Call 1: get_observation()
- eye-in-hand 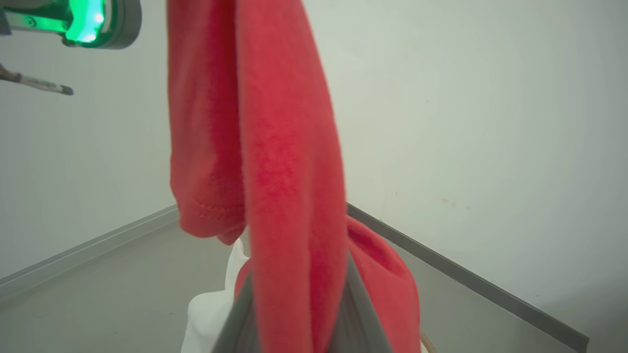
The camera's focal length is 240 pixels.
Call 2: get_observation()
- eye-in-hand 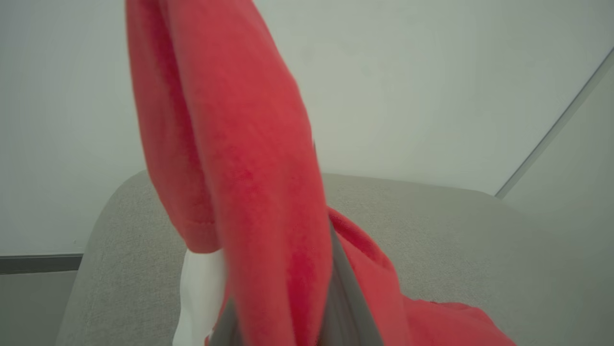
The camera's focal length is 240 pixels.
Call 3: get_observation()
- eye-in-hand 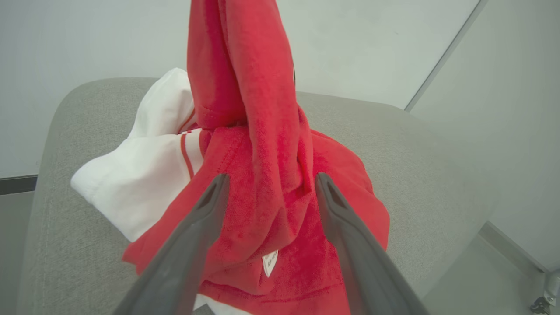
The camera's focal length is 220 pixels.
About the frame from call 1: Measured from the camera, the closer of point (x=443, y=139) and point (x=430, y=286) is point (x=443, y=139).
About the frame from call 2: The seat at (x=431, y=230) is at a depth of 35 cm.
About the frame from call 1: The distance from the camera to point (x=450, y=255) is 61 cm.
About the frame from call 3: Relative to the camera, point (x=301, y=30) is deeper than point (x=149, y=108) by 32 cm.
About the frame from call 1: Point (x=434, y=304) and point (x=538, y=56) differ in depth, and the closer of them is point (x=538, y=56).
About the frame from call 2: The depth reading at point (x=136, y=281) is 18 cm.
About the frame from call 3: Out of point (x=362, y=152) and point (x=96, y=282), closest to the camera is point (x=96, y=282).
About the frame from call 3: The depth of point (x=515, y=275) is 84 cm.
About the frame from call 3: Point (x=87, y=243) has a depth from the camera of 15 cm.
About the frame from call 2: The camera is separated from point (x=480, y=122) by 53 cm.
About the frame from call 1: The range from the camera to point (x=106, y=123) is 54 cm.
